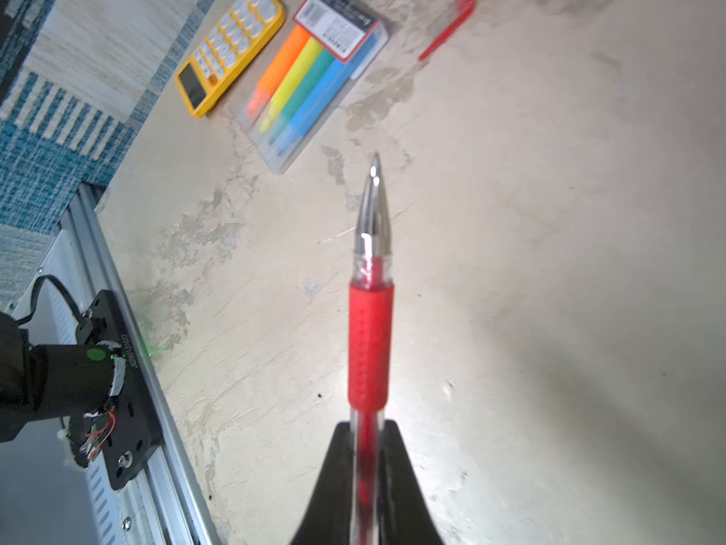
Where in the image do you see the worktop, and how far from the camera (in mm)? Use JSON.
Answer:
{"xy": [547, 283], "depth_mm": 162}

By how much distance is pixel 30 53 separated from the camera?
371mm

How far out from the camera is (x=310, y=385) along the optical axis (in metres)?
0.219

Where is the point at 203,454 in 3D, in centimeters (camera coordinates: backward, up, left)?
(-25.5, -14.0, 13.1)

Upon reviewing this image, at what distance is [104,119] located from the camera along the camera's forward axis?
0.450m

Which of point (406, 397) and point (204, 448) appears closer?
point (406, 397)

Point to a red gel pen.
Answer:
(370, 339)

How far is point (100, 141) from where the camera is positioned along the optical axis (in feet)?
1.521

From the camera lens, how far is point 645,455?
133 mm

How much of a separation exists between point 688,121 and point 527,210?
78 mm

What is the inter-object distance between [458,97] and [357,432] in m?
0.204

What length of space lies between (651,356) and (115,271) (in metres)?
0.506

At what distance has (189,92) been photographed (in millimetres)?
342

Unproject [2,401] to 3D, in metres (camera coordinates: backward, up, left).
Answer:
(-0.238, -0.093, 0.278)

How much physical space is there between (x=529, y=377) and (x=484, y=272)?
56 millimetres

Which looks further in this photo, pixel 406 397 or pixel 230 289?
pixel 230 289

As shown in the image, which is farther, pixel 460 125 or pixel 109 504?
pixel 109 504

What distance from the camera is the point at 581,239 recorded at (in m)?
0.158

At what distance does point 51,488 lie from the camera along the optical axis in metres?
0.350
